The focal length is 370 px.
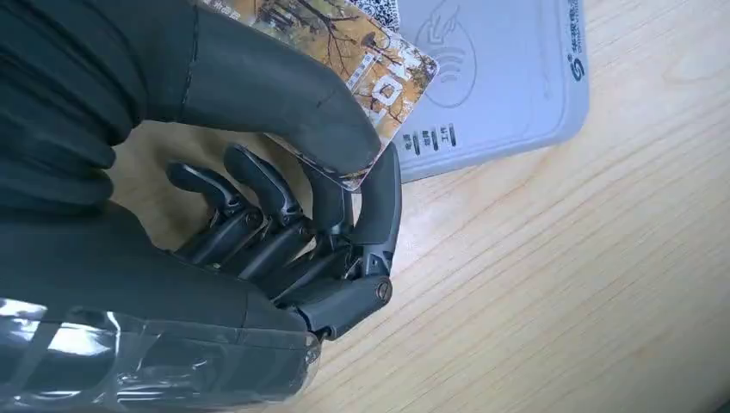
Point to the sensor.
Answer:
[507,77]

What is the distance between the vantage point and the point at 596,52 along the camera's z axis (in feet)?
0.621

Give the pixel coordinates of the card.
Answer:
[361, 60]
